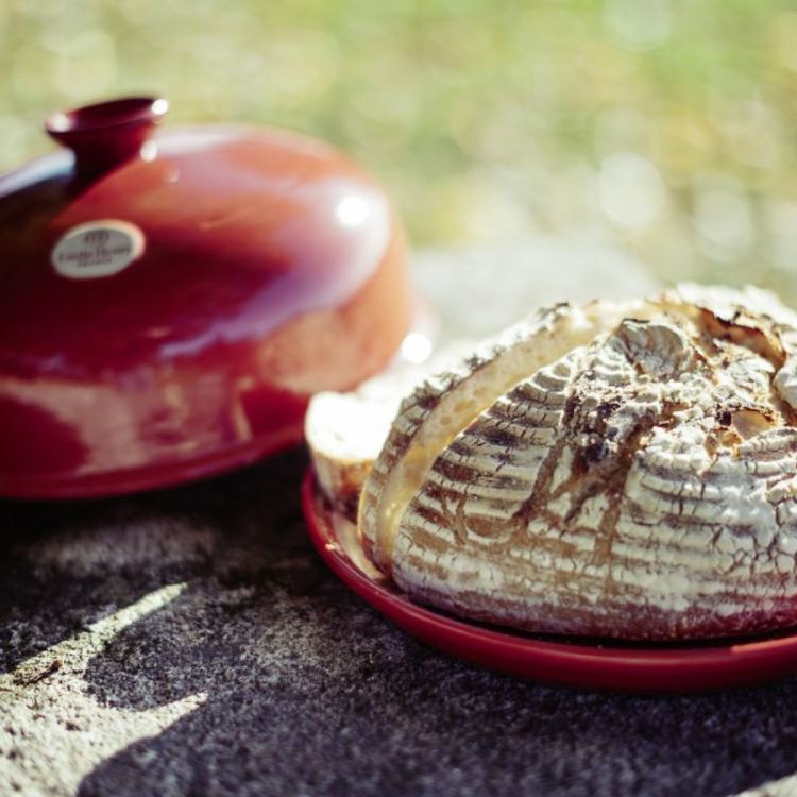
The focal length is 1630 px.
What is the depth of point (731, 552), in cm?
57.6
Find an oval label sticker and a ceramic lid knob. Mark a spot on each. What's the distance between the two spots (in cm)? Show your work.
Oval label sticker: at (97, 249), depth ≈ 71.6 cm
Ceramic lid knob: at (107, 131), depth ≈ 74.7 cm
Gap across the image ≈ 5.7 cm
Depth gap = 74.7 - 71.6 = 3.1 cm
Distance = √(gap across the image² + depth gap²) = √(5.7² + 3.1²) = 6.5 cm
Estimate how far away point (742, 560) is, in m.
0.58
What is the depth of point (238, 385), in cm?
72.7
